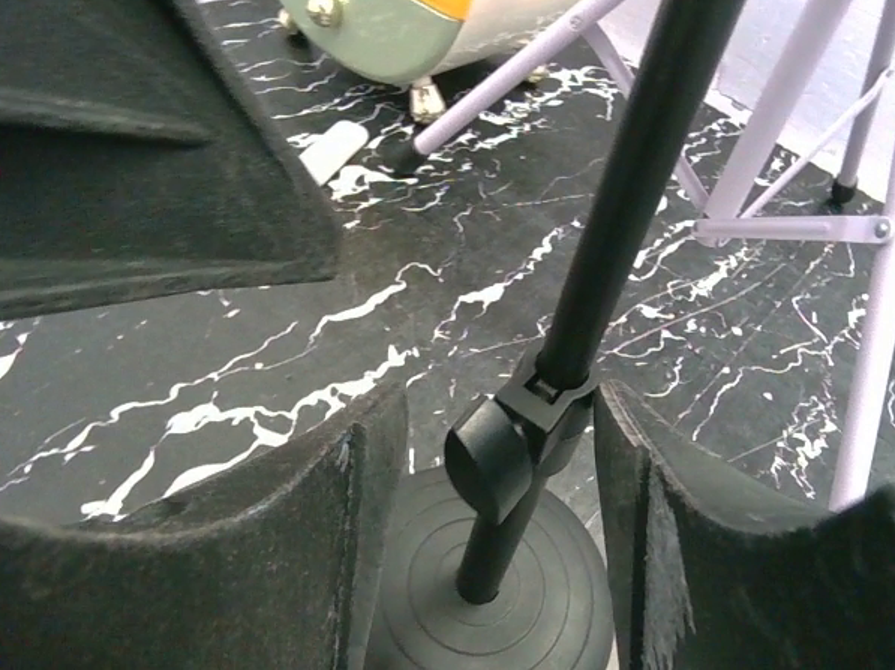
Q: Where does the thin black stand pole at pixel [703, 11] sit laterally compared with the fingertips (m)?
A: right by 0.032 m
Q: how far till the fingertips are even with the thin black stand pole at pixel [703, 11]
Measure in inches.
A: 0.4 in
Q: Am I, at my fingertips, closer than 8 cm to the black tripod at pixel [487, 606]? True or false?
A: false
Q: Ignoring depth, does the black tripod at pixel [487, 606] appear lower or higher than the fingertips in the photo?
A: lower
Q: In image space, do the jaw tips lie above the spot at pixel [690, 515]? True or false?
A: true
